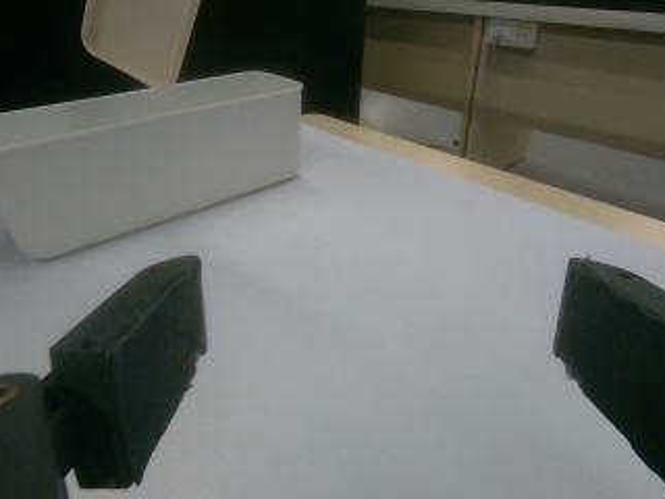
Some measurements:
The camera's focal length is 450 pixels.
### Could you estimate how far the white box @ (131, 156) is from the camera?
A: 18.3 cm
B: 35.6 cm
B: 35.6 cm

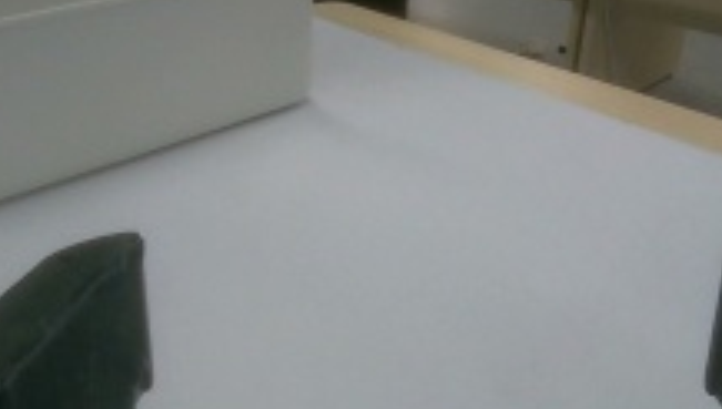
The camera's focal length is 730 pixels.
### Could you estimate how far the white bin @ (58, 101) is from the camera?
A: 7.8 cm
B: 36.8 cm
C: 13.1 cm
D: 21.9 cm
B: 36.8 cm

